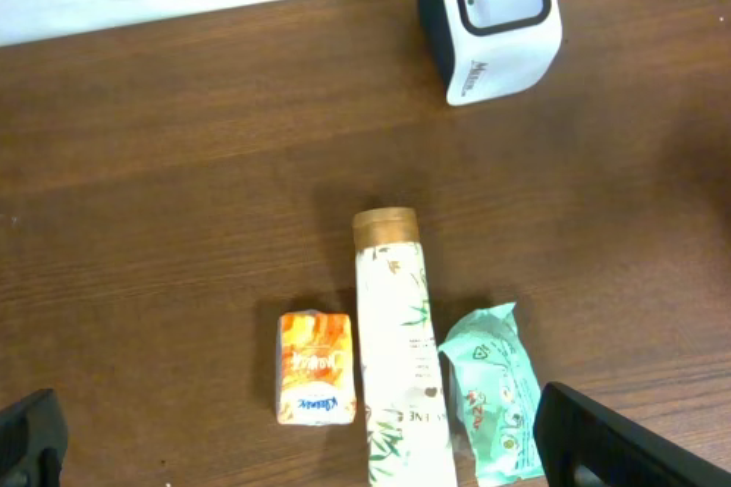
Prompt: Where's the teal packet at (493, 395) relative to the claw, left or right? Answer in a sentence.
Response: For alignment with the teal packet at (493, 395), the direction of travel is right.

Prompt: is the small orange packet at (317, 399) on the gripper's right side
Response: yes

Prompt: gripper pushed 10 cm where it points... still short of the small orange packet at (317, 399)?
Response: yes

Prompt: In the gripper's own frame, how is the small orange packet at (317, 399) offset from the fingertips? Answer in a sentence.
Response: The gripper should go 1.0 cm right, 17.2 cm down and 18.1 cm forward.

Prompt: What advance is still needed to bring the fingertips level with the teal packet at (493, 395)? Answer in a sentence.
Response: Looking down the gripper's axis, the fingertips are behind the teal packet at (493, 395) by 16.7 cm.

